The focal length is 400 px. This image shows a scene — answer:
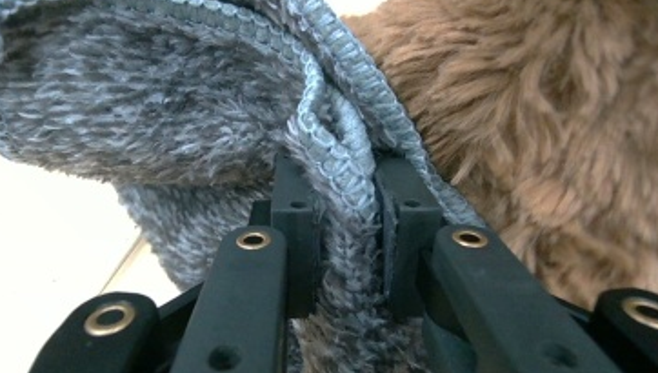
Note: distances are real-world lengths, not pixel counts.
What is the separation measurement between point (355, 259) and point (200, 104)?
0.064 metres

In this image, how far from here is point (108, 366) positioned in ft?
0.170

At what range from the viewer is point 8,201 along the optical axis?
0.617ft

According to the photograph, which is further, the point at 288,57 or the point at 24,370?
the point at 24,370

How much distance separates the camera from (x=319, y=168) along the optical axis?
90mm

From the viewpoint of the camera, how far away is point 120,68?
10.3cm

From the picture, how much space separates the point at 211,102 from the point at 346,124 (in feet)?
0.137

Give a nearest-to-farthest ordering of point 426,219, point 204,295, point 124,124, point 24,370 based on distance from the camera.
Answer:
point 204,295 < point 426,219 < point 124,124 < point 24,370

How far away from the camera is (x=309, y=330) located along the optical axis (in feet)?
0.315

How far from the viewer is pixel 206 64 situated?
0.347ft

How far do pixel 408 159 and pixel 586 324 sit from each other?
54mm

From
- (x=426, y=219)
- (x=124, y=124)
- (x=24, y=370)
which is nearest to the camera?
(x=426, y=219)

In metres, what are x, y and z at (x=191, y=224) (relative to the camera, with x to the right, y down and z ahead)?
(-0.050, 0.014, 0.141)

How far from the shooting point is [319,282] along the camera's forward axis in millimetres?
92

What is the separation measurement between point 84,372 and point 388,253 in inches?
2.34

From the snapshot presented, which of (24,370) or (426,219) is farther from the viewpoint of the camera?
(24,370)

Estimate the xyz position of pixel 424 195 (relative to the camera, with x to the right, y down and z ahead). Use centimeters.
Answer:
(2.1, 0.2, 8.7)

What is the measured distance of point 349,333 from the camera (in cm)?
9.0

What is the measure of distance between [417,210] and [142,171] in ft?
0.285

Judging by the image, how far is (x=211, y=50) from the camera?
0.104 meters

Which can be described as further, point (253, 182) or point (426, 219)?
point (253, 182)

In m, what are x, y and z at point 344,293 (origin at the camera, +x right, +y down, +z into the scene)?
(0.003, 0.024, 0.089)

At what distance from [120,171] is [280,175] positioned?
0.191ft
